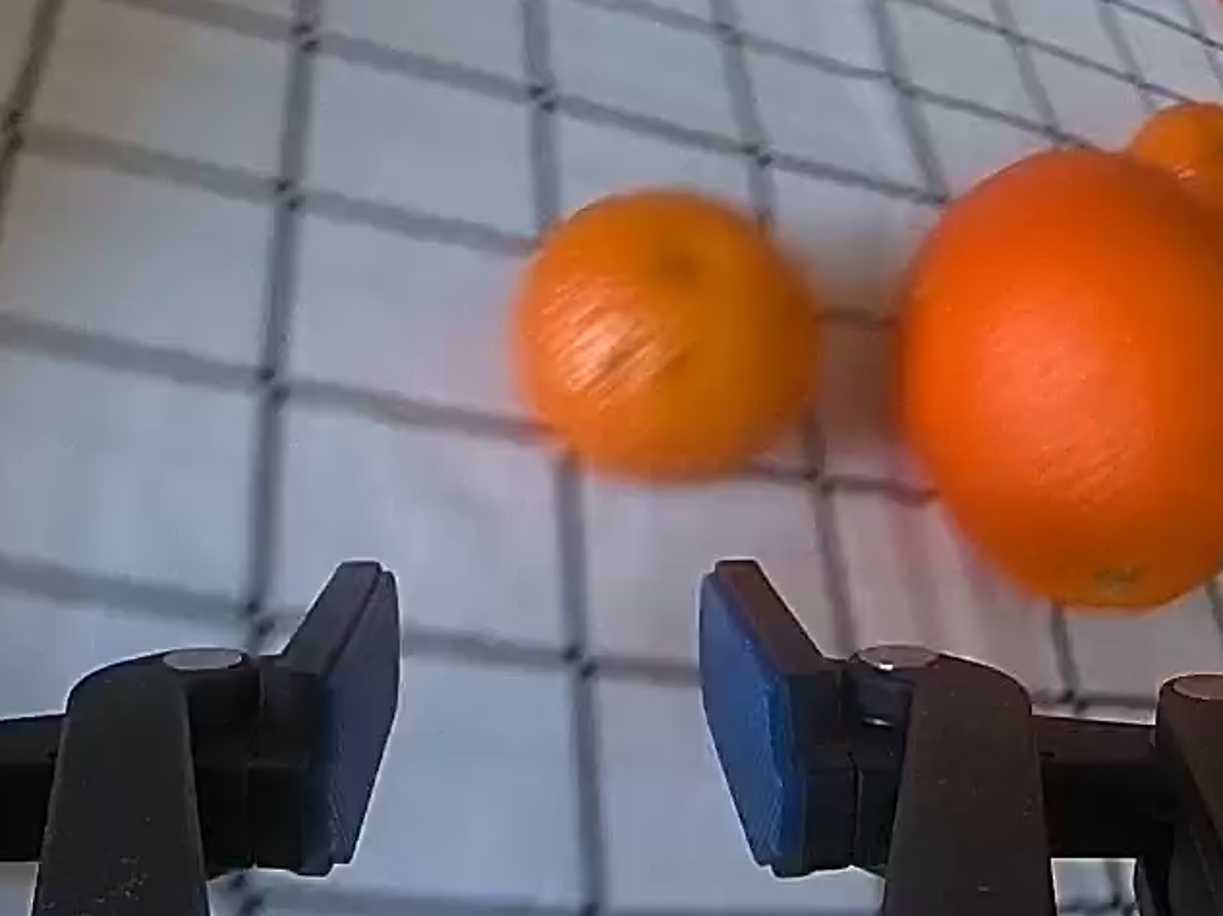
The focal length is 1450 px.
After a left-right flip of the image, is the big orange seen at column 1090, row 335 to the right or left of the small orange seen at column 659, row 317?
Left.
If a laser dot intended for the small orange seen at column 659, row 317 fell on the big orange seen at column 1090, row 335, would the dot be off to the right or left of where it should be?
Right.
